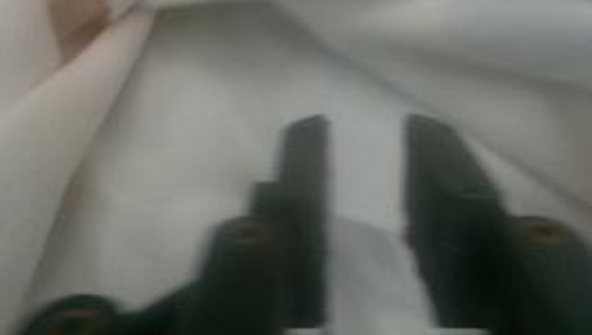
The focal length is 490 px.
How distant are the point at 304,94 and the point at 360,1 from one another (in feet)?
0.126

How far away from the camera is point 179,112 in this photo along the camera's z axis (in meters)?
0.167

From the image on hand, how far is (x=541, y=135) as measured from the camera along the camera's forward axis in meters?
0.145

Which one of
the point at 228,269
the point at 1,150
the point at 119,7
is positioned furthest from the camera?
the point at 119,7

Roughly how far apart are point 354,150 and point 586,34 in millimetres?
77

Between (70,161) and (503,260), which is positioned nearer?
(503,260)

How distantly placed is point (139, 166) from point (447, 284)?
11.4cm

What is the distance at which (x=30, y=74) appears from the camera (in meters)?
0.109

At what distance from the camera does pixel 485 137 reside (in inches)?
5.79

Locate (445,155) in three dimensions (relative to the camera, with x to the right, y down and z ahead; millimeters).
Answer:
(26, -2, 84)

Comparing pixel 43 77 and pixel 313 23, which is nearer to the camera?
pixel 43 77

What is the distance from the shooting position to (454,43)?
14.0cm

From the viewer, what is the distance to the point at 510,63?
0.144 meters

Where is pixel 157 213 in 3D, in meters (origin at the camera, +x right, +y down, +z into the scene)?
(-0.043, 0.014, 0.158)

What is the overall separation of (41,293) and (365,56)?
4.31 inches

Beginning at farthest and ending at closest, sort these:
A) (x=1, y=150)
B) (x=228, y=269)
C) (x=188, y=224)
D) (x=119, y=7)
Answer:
(x=188, y=224) > (x=119, y=7) > (x=1, y=150) > (x=228, y=269)

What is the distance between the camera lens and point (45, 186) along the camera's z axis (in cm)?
11.3

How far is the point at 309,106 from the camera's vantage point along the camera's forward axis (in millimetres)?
164

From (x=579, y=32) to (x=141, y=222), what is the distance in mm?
142

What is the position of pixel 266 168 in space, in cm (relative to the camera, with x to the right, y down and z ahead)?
(-0.9, 0.0, 16.0)

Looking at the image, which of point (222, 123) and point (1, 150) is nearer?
point (1, 150)

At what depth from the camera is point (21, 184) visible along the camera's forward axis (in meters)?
0.105

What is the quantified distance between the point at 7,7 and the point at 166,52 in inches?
2.21
